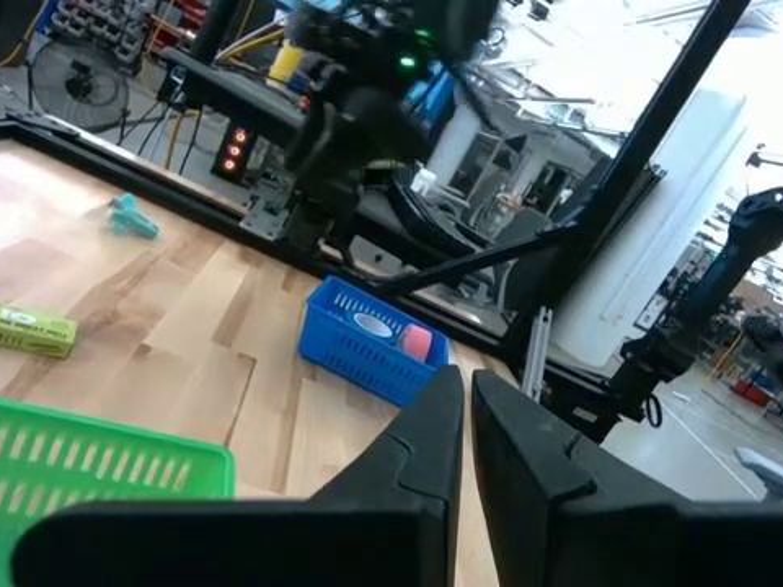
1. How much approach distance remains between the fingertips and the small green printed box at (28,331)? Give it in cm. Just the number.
24.1
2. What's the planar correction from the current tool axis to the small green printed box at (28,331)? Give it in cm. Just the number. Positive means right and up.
[-28.7, -9.3]
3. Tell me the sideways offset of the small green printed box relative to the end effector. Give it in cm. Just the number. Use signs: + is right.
-28.7
